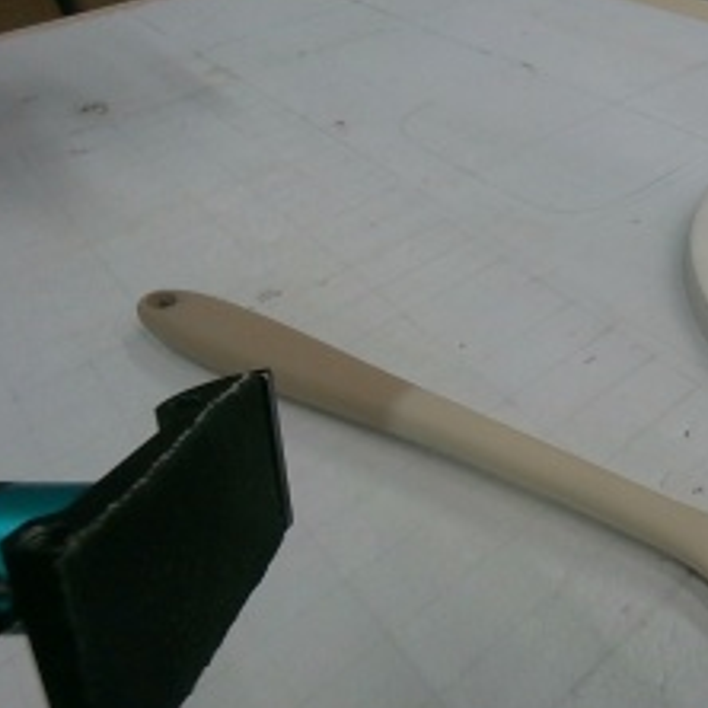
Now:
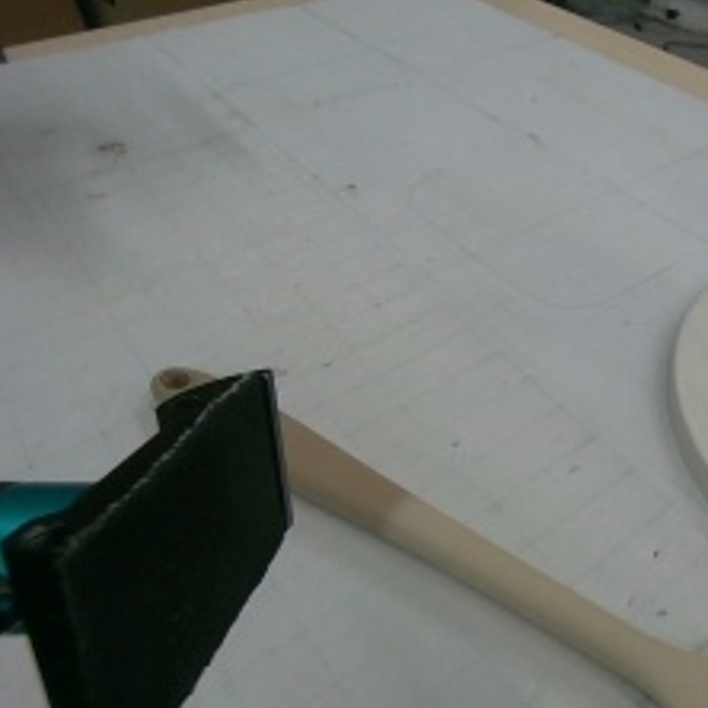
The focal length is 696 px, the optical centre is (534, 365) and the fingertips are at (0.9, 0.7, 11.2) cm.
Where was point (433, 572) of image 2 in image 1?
[447, 469]
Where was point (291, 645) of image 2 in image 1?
[295, 549]
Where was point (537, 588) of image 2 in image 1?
[560, 469]
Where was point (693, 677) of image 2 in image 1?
out of view
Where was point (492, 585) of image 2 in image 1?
[512, 470]
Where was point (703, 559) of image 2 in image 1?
out of view
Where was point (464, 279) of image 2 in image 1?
[462, 195]
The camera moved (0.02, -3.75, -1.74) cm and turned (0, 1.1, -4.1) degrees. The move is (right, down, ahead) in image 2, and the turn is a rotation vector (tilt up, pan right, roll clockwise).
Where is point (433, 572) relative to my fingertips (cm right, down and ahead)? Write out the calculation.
In image 1: (447, 469)
Lens distortion: small
Corrected for the turn = (447, 469) rotated by (0, -1.1, 4.1) degrees = (426, 462)
Parallax in y = 462 - 572 = -110 px
Pixels from centre = 462 - 365 = 97 px
Depth = (focal length * move down - pixels from centre * move ahead) / parallax = (696 * (-3.75) - 97 * (-1.74)) / (-110) = (-2610 - (-168.78)) / (-110) = -2441.22 / (-110) = 22.2 cm
Right of the camera = (x - centre x) * depth / focal length = (433 - 534) * 22.2 / 696 = -3.2 cm
Down from the camera = (y - centre y) * depth / focal length = (572 - 365) * 22.2 / 696 = 6.6 cm
Offset = (right, down, depth) - fingertips = (-3.2, 6.6, 22.2) - (0.9, 0.7, 11.2) = (-4.1, 5.9, 11.0) cm
Between the fingers? no
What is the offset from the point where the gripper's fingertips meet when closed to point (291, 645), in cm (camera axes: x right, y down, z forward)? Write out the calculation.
In image 1: (295, 549)
Lens distortion: small
Corrected for the turn = (295, 549) rotated by (0, -1.1, 4.1) degrees = (267, 532)
Parallax in y = 532 - 645 = -113 px
Pixels from centre = 532 - 365 = 167 px
Depth = (focal length * move down - pixels from centre * move ahead) / parallax = (696 * (-3.75) - 167 * (-1.74)) / (-113) = (-2610 - (-290.58)) / (-113) = -2319.42 / (-113) = 20.5 cm
Right of the camera = (x - centre x) * depth / focal length = (291 - 534) * 20.5 / 696 = -7.2 cm
Down from the camera = (y - centre y) * depth / focal length = (645 - 365) * 20.5 / 696 = 8.2 cm
Offset = (right, down, depth) - fingertips = (-7.2, 8.2, 20.5) - (0.9, 0.7, 11.2) = (-8.1, 7.5, 9.3) cm
Between the fingers? no
